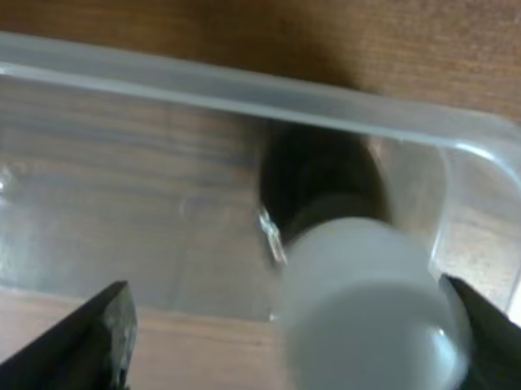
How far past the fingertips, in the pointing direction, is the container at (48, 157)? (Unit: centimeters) 9.1 centimeters.
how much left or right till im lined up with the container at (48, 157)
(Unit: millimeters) 92 millimeters left.
